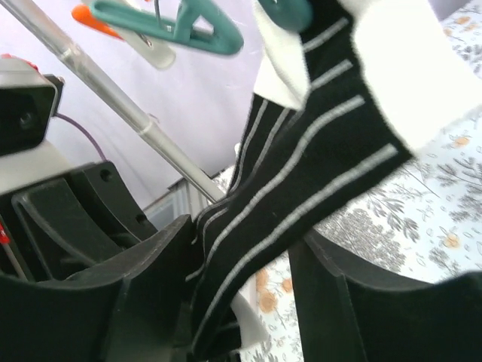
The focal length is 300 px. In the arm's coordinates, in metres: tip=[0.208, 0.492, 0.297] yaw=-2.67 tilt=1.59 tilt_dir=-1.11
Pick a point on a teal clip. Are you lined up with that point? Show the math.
Teal clip: at (291, 15)
Going straight down, the gripper lands at: (377, 340)
Offset right in the image ≈ 0.064 m (measured parallel to the ground, though from here the point appears left of the landing spot)
Offset up in the image ≈ 0.015 m
Image right, in the arm's axes = (cos(yaw), sin(yaw)) = (cos(-2.67), sin(-2.67)) = (-0.891, -0.454)
Image up, in the arm's axes = (-sin(yaw), cos(yaw)) = (0.454, -0.891)
Move = offset right × image right + offset up × image up = 0.064 × (-0.891, -0.454) + 0.015 × (0.454, -0.891) = (-0.050, -0.042) m
Target = tip + move = (0.208, 0.492) + (-0.050, -0.042) = (0.158, 0.450) m
Distance to move = √((-0.050)² + (-0.042)²) = 0.065 m
Lined up (within 0.02 m)? 0.065 ≥ 0.02, so no
